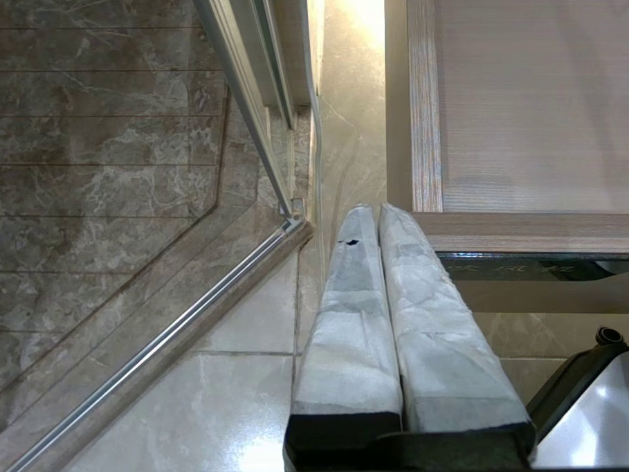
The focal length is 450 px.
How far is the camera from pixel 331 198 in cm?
58.2

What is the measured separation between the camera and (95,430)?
0.504 meters

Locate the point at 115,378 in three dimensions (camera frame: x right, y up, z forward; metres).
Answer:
(-0.218, -0.156, 0.499)

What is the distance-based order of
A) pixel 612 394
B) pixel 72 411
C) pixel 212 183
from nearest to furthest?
1. pixel 612 394
2. pixel 72 411
3. pixel 212 183

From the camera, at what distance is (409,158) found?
0.237m

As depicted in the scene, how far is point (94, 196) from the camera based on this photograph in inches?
22.59

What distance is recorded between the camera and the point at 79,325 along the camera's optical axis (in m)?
0.531

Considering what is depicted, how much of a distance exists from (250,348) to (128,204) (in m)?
0.234

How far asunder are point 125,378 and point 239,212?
22.6 cm

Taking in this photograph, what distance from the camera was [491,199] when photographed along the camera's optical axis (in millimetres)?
344

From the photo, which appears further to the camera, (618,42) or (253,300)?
(253,300)

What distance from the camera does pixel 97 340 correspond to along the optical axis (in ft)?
1.724

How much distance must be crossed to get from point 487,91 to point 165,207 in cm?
39.4

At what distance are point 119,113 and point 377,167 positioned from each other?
34.7 cm

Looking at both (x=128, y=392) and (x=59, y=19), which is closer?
(x=128, y=392)

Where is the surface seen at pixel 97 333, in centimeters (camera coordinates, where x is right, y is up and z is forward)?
(-25.0, -11.2, 52.8)

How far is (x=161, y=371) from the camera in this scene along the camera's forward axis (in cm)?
52.2

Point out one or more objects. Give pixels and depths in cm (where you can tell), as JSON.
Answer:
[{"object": "metal rail", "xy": [168, 336], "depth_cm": 51.1}, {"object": "small dark label plate", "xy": [543, 268]}]
